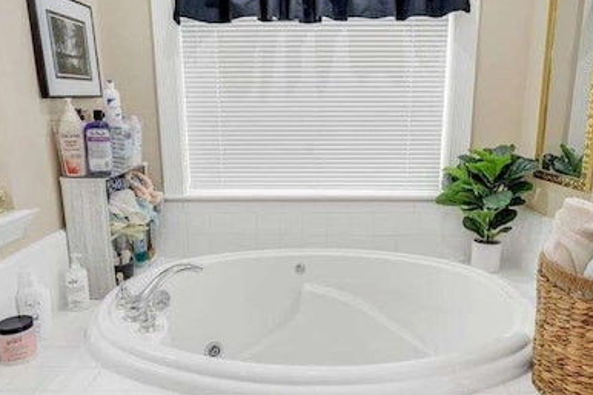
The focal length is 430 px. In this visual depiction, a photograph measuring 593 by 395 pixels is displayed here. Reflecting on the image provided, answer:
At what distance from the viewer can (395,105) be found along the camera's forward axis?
1916mm

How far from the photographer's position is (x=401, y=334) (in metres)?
1.76

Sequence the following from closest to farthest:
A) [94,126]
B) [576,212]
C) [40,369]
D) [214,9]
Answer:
[576,212], [40,369], [94,126], [214,9]

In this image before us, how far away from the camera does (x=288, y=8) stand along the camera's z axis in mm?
1784

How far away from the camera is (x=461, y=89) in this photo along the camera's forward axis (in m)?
1.85

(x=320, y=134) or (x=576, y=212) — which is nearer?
(x=576, y=212)

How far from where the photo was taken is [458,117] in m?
1.88

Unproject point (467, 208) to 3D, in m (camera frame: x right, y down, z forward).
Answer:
(0.72, 0.04, 1.75)

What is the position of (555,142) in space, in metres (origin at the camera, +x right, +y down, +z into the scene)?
(1.03, -0.22, 1.66)

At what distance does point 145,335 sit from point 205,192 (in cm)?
85

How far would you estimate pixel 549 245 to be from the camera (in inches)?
39.0

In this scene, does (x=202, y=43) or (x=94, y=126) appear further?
(x=202, y=43)

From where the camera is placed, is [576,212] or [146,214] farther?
[146,214]

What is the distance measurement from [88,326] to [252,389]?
61 centimetres

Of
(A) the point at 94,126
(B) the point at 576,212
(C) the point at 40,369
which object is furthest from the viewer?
(A) the point at 94,126

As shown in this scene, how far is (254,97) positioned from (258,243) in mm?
674

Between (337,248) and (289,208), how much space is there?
11.4 inches

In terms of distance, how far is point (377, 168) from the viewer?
6.48ft

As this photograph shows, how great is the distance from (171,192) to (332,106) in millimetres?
841

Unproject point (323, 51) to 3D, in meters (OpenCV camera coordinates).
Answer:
(0.12, -0.64, 1.88)

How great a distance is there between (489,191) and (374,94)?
2.13 feet

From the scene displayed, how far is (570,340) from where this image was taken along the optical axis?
0.91 metres

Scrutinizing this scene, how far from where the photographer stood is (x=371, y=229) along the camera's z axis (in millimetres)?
1985
